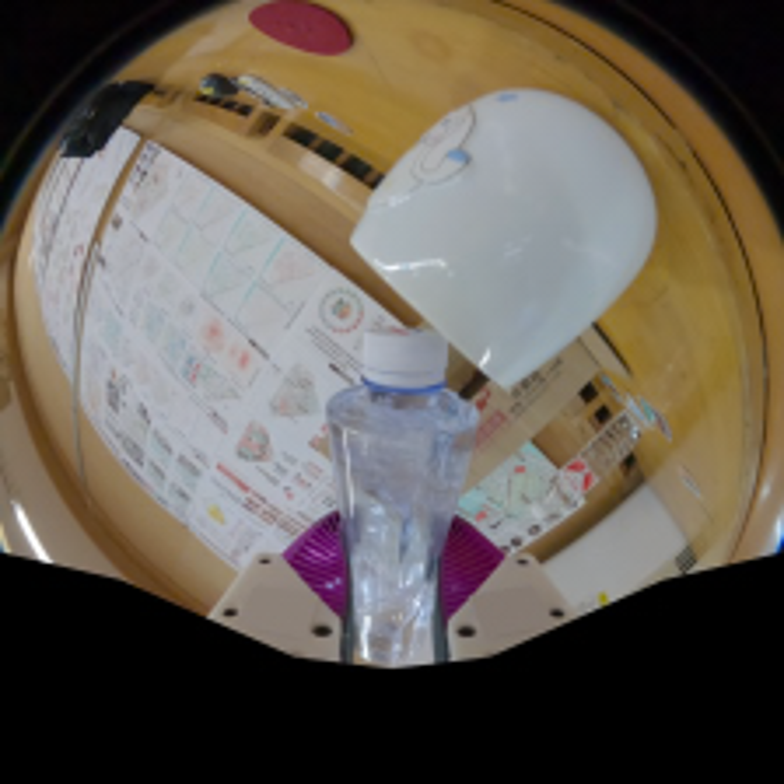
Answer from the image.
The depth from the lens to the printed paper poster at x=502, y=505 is 715 millimeters.
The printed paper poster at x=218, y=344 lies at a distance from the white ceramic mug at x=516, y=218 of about 708 millimeters.
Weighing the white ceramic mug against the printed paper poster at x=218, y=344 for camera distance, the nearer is the white ceramic mug.
